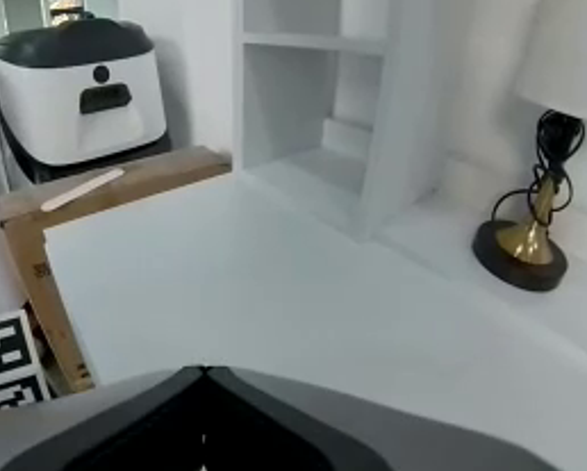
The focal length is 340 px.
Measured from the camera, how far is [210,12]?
860mm

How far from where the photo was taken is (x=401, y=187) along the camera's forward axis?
0.497 metres

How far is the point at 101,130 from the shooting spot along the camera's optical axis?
34.97 inches

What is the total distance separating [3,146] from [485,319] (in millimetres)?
1322

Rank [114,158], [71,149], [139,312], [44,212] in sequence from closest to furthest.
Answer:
[139,312] → [44,212] → [71,149] → [114,158]

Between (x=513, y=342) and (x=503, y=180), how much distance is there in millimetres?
283

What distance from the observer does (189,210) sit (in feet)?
1.695

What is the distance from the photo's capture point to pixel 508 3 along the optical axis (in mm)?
423

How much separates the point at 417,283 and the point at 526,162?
11.14 inches

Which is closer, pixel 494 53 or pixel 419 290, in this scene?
pixel 419 290

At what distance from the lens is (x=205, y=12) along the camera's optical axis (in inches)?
34.33

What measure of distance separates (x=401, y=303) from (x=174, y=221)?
0.327m

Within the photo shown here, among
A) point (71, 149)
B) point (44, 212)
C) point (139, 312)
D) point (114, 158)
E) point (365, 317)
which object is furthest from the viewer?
point (114, 158)

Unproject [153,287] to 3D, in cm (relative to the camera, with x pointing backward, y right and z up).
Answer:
(-36.7, -15.7, -6.2)

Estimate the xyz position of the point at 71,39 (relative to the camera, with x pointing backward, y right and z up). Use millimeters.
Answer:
(-722, -590, 540)

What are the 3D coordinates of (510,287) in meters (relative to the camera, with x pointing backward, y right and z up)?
(-0.415, 0.273, -0.067)

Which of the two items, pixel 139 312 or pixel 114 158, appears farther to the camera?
pixel 114 158

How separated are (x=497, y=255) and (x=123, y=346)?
0.449 m

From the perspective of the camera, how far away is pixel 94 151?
889 millimetres

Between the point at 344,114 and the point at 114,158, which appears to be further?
the point at 114,158

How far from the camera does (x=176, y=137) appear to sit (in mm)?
1278

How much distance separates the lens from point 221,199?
0.552m

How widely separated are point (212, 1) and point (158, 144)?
0.502m
